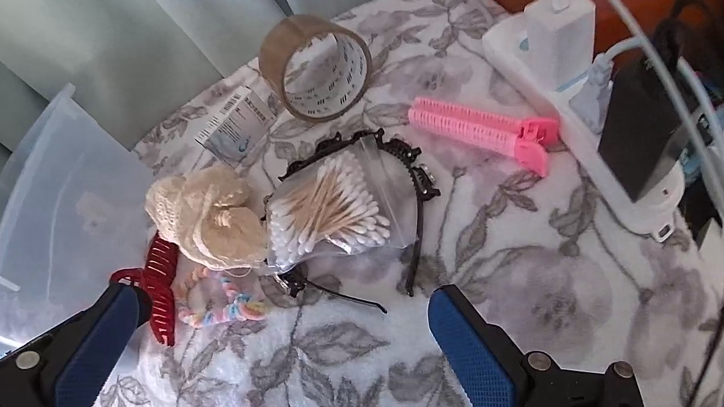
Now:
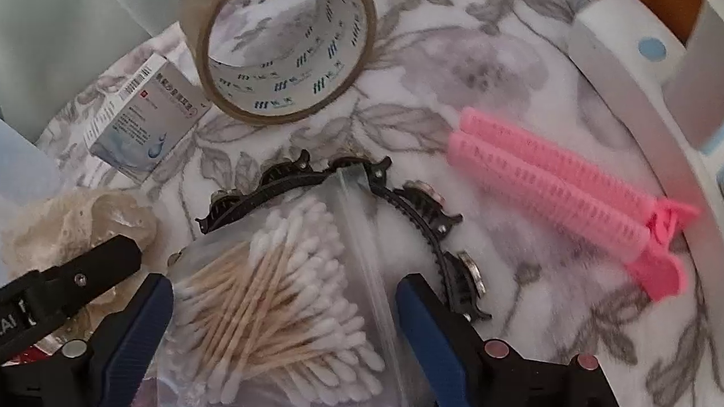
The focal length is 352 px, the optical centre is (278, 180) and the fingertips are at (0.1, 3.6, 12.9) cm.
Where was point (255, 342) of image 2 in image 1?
[321, 220]
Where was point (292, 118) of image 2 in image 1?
[330, 118]
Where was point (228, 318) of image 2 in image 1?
[307, 209]
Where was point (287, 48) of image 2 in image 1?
[322, 80]
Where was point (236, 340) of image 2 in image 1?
[312, 219]
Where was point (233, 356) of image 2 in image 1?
[310, 227]
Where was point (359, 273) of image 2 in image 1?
[370, 180]
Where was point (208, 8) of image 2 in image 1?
[282, 59]
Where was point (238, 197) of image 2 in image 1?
[302, 161]
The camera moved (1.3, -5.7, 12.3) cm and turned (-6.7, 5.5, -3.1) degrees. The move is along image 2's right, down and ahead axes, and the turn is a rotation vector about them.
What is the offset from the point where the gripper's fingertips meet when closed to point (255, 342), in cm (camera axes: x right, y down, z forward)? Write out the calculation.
Match in image 1: (321, 220)
Lens distortion: too large to triangulate
Estimated depth ≈ 11.0 cm
Right of the camera ≈ -0.8 cm
Down from the camera ≈ 5.5 cm
Offset = (right, down, depth) − fingertips = (-0.8, 5.5, 11.0) − (0.1, 3.6, 12.9) = (-0.9, 1.9, -1.9) cm
Is that point where the fingertips would close? maybe
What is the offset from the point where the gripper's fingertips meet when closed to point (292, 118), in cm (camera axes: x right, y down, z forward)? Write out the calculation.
Match in image 1: (330, 118)
Lens distortion: small
Corrected for the turn = (330, 118) rotated by (6.7, -5.5, 3.1) degrees = (301, 77)
Parallax in y = 77 − 118 = -41 px
Pixels from centre = 77 − 180 = -103 px
Depth = (focal length × move down − pixels from centre × move ahead) / parallax = (352 × (-5.7) − (-103) × 12.3) / (-41) = (-2006.4 − (-1266.9)) / (-41) = -739.5 / (-41) = 18.0 cm
Right of the camera = (x − centre x) × depth / focal length = (292 − 278) × 18.0 / 352 = 0.7 cm
Down from the camera = (y − centre y) × depth / focal length = (118 − 180) × 18.0 / 352 = -3.2 cm
Offset = (right, down, depth) − fingertips = (0.7, -3.2, 18.0) − (0.1, 3.6, 12.9) = (0.6, -6.8, 5.1) cm
Is that point where the fingertips would close? no
